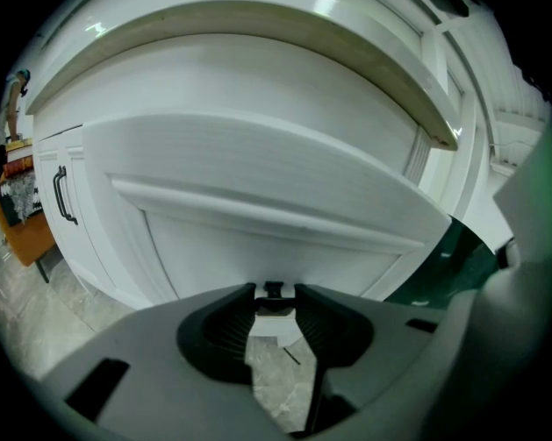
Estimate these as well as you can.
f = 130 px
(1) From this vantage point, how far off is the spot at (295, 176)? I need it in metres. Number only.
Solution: 0.062
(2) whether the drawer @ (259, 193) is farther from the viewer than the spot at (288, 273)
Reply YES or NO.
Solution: NO
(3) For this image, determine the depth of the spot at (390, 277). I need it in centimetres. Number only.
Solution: 11.2
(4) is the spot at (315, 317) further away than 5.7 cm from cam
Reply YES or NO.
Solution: YES
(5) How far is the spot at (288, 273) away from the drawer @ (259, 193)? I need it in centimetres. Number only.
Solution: 6.8
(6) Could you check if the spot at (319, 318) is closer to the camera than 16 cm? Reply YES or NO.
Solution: YES
